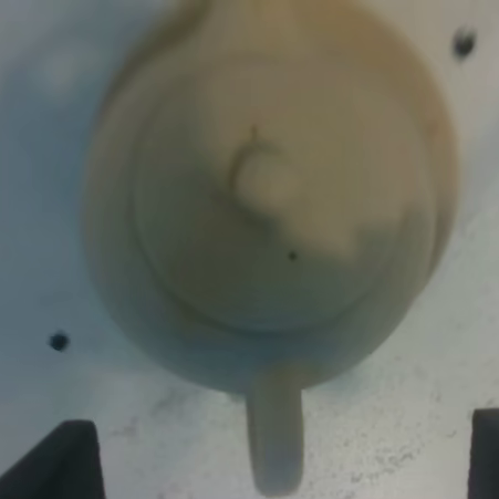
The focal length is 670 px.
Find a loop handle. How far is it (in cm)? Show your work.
Pixel: (277, 438)
Edges: (248, 437), (303, 434)
Size in the image = sqrt((303 - 248)^2 + (437 - 434)^2) = 55 px
Real size: about 1.7 cm
Depth = focal length * real size / size in the image = 670 * 1.7 / 55 = 20.7 cm
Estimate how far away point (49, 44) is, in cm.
19.9
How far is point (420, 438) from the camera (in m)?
0.208
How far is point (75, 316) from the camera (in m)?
0.204
